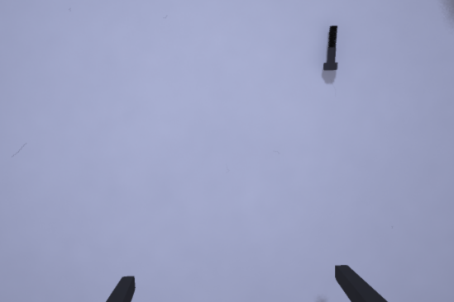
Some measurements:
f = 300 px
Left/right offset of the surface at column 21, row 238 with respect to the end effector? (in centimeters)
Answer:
11.7cm left.
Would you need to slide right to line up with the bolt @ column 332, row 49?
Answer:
Yep.
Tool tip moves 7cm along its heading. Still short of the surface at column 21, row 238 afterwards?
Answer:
Nope.
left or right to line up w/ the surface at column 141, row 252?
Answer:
Left.
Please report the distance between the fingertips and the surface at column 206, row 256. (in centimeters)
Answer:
Roughly 4.2cm.
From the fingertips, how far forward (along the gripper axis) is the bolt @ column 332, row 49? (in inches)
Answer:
Roughly 1.0in.
